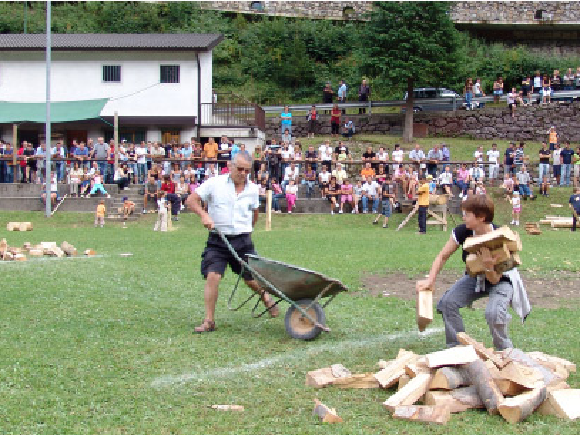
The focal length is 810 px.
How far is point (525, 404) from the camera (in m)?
5.906
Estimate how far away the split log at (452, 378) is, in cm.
622.7
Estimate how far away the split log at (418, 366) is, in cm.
640.8
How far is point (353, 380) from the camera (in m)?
6.730
